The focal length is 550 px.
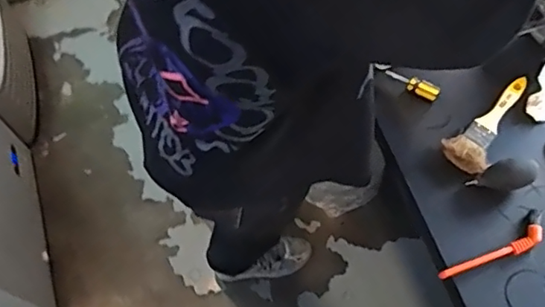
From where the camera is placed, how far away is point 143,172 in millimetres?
1793

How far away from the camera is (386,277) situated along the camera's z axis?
1612mm

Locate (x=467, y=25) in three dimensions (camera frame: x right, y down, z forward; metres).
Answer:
(0.164, -0.107, 0.459)

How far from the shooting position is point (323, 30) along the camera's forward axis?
0.426 m

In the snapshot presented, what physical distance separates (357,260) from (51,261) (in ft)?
3.023

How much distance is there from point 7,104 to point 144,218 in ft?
1.744

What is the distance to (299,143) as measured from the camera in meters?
0.670

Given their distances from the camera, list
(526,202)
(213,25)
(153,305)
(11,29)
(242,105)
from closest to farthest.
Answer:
1. (213,25)
2. (242,105)
3. (526,202)
4. (153,305)
5. (11,29)

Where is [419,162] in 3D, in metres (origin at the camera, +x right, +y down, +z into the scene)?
(0.199, 0.012, 0.741)

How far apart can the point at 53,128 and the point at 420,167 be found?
58.55 inches

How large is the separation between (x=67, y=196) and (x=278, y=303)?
2.494ft

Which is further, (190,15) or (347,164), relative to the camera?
(347,164)

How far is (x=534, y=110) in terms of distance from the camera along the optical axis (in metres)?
0.766

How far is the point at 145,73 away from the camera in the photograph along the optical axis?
690mm

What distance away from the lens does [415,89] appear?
786 millimetres

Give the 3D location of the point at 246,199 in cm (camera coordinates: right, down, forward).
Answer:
(-3.8, 6.6, 78.7)

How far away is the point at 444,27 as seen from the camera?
45.4cm

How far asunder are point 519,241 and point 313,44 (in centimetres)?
41.8

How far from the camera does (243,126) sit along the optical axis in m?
0.566

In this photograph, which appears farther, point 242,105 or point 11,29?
point 11,29

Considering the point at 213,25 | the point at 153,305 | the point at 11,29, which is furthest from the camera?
the point at 11,29

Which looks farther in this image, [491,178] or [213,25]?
[491,178]

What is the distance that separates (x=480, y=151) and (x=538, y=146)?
0.311ft
